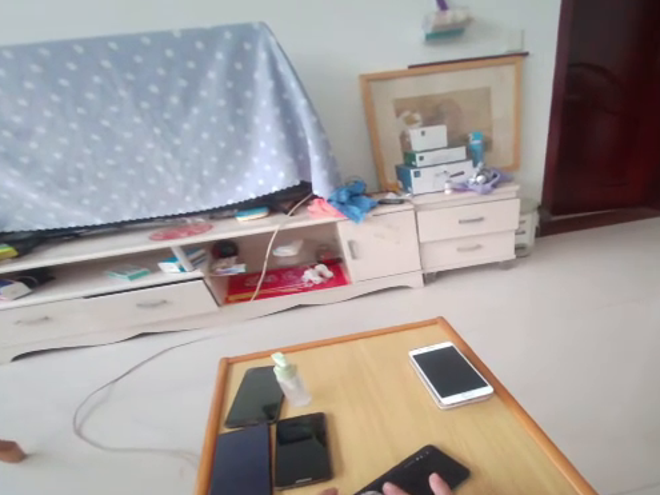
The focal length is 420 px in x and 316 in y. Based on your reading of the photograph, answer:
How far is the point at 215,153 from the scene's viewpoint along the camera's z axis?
1808 mm

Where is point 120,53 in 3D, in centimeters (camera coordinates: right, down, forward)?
(-62.3, -75.9, 165.7)

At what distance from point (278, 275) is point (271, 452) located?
5.541 ft

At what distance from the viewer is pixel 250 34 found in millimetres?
1647

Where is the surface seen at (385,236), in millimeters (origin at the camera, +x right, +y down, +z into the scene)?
(242, -51, 1827)

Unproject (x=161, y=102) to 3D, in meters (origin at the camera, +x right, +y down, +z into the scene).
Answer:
(-0.545, -0.613, 1.725)

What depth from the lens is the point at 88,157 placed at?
6.005 feet

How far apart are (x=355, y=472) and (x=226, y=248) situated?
185.8 centimetres

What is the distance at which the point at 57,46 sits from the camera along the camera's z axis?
165.8 cm

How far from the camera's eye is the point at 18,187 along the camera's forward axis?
1.873 m

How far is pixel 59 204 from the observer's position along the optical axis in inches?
75.31

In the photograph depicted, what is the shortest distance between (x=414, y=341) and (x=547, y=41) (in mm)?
1967

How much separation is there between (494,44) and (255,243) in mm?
1455

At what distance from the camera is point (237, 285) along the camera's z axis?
2.165m

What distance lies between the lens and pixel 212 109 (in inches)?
68.92

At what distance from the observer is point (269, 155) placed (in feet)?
5.914
